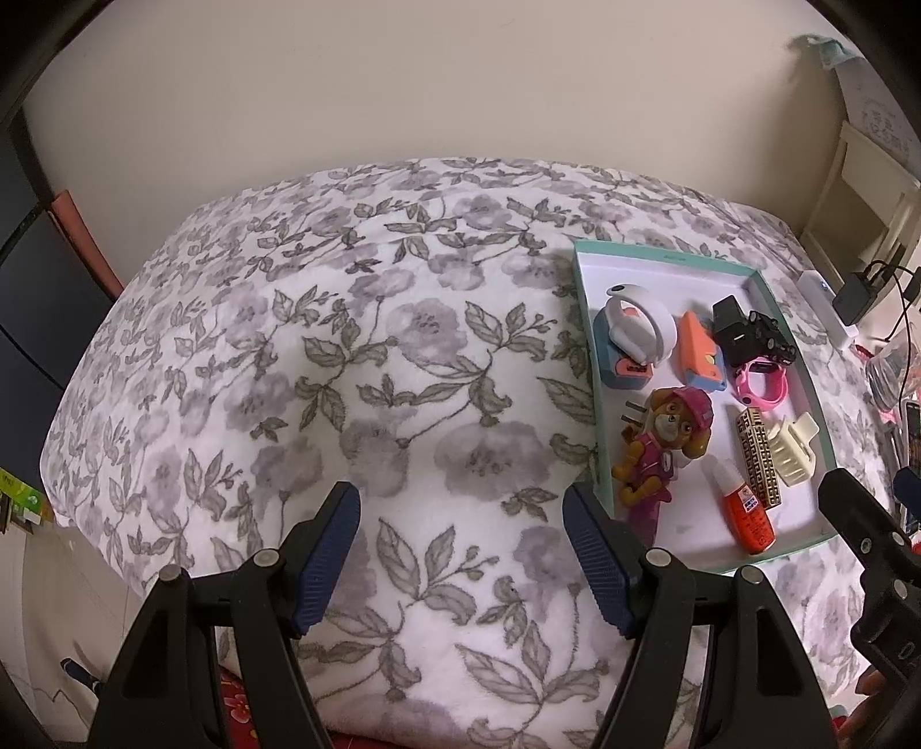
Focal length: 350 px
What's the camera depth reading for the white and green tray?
Roughly 19.1 cm from the viewpoint.
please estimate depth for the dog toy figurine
The depth is 17.3 cm.
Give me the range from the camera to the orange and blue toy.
Close to 22.7 cm.
